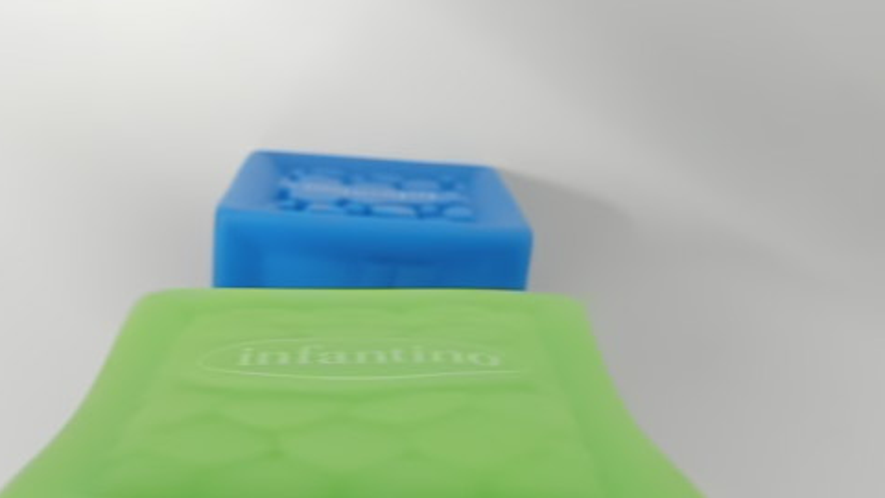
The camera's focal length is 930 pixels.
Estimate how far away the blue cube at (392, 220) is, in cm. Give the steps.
Real size ~ 5.2 cm
Edges: (216, 219), (524, 221)
Size in the image = sqrt((524 - 216)**2 + (221 - 219)**2) = 308 px
Depth = focal length * real size / size in the image = 930 * 5.2 / 308 = 15.7 cm
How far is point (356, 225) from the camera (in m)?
0.156
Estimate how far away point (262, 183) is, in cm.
17.5
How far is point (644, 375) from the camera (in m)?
0.215
